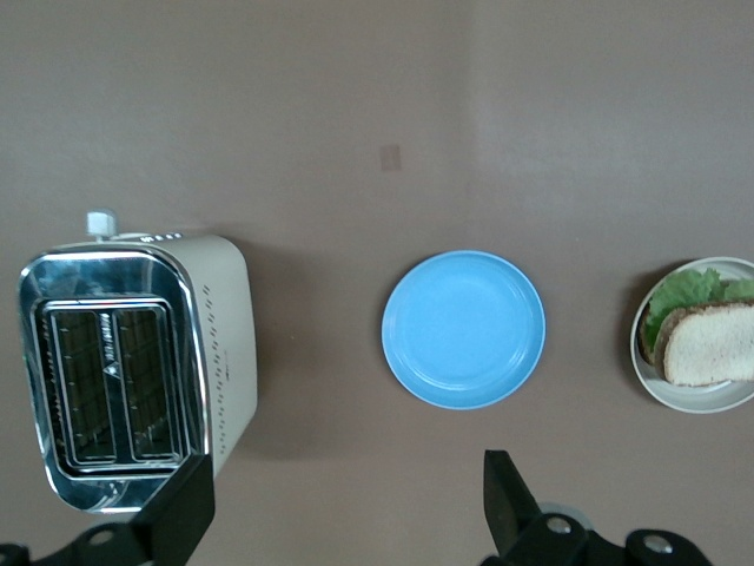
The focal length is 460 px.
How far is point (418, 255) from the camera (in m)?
0.559
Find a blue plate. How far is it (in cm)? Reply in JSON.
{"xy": [464, 315], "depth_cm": 56.4}
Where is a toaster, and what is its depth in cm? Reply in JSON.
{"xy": [139, 350], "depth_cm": 41.8}
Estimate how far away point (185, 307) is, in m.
0.383
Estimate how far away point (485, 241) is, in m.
0.557
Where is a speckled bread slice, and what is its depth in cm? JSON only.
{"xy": [705, 342], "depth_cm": 52.7}
